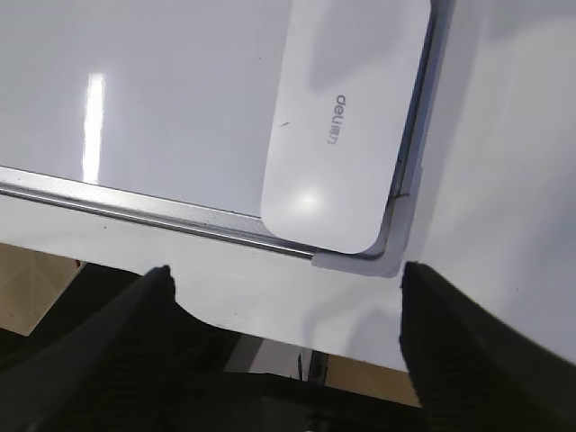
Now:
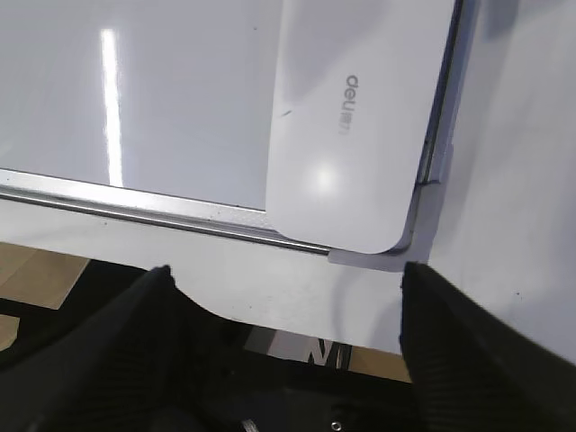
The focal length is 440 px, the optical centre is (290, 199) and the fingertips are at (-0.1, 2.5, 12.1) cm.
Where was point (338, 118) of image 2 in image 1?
[329, 130]
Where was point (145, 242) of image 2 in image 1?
[144, 245]
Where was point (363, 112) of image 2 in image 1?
[350, 126]
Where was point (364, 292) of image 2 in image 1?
[346, 298]
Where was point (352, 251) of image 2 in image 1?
[335, 252]
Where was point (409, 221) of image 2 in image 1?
[384, 227]
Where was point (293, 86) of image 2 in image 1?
[293, 100]
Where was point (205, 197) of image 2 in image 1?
[202, 203]
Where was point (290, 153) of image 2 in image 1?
[285, 158]
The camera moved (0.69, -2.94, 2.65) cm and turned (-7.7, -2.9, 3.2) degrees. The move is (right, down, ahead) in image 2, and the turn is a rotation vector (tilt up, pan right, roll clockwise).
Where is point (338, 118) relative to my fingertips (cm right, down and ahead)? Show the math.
Same point in image 1: (329, 130)
Lens distortion: small
With the camera's turn undone = (329, 130) rotated by (7.7, 2.9, -3.2) degrees = (347, 64)
Shift in y = 64 − 118 = -54 px
Pixels from centre = 64 − 199 = -135 px
Depth = (focal length × move down − pixels from centre × move ahead) / shift = (440 × (-2.94) − (-135) × 2.65) / (-54) = (-1293.6 − (-357.75)) / (-54) = -935.85 / (-54) = 17.3 cm
Right of the camera = (x − centre x) × depth / focal length = (338 − 290) × 17.3 / 440 = 1.9 cm
Down from the camera = (y − centre y) × depth / focal length = (118 − 199) × 17.3 / 440 = -3.2 cm
From the fingertips = (right, down, depth) − fingertips = (1.9, -3.2, 17.3) − (-0.1, 2.5, 12.1) = (2.0, -5.7, 5.2) cm
Between the fingers? no
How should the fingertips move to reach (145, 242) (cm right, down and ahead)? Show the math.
Same point in image 1: (144, 245)
Lens distortion: small
With the camera's turn undone = (144, 245) rotated by (7.7, 2.9, -3.2) degrees = (170, 193)
Shift in y = 193 − 242 = -49 px
Pixels from centre = 193 − 199 = -6 px
Depth = (focal length × move down − pixels from centre × move ahead) / shift = (440 × (-2.94) − (-6) × 2.65) / (-49) = (-1293.6 − (-15.9)) / (-49) = -1277.7 / (-49) = 26.1 cm
Right of the camera = (x − centre x) × depth / focal length = (145 − 290) × 26.1 / 440 = -8.6 cm
Down from the camera = (y − centre y) × depth / focal length = (242 − 199) × 26.1 / 440 = 2.6 cm
From the fingertips = (right, down, depth) − fingertips = (-8.6, 2.6, 26.1) − (-0.1, 2.5, 12.1) = (-8.5, 0.1, 14.0) cm
Between the fingers? no
